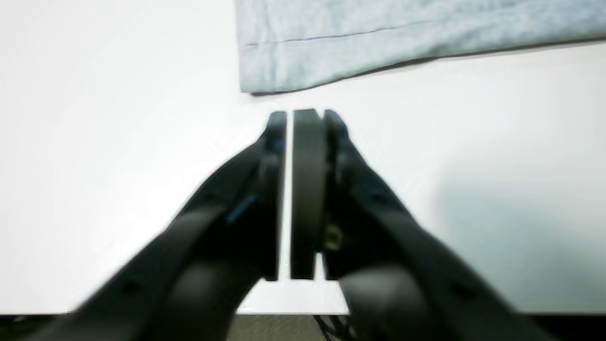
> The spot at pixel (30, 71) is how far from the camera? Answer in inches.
It's 10.7 in away.
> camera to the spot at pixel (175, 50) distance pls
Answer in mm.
248 mm.
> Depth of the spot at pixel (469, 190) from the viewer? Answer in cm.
It's about 18.9 cm away.
